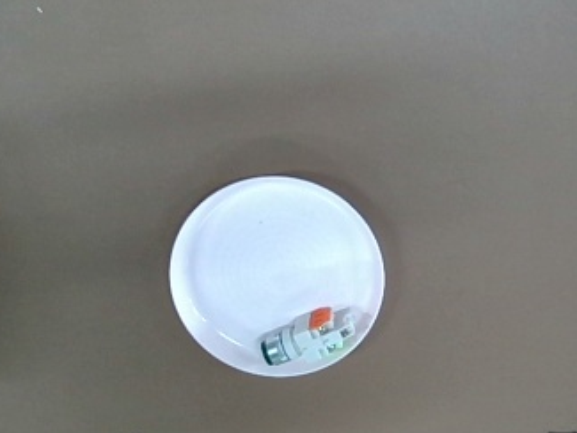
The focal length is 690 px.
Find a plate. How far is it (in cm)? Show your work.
Position in the image: (272, 249)
Edge pixels: (171, 276), (384, 276)
Size in the image = 384 - 171 = 213 px
True size: about 18.4 cm
Distance from the camera = focal length * true size / size in the image = 690 * 18.4 / 213 = 59.6 cm
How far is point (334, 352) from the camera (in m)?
0.61
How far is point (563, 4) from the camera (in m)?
0.56
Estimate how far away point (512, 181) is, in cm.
59.6
